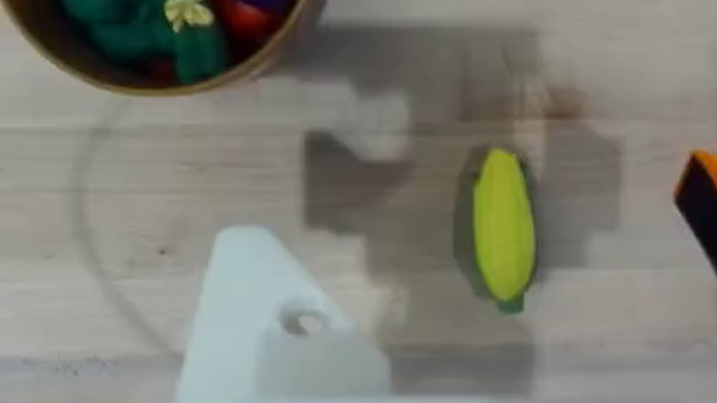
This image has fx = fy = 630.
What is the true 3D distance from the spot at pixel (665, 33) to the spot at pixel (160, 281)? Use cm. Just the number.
33.0
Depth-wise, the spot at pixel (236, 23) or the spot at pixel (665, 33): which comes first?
spot at pixel (236, 23)
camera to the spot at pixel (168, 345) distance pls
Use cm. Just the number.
37.4
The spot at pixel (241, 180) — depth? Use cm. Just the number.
36.8
